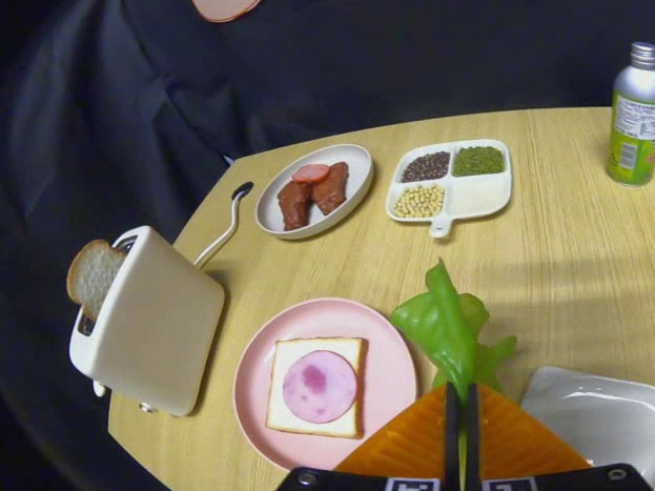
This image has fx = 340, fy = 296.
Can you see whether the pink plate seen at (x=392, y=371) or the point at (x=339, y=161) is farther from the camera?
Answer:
I'd go with the point at (x=339, y=161).
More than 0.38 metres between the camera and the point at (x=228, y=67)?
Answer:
Yes.
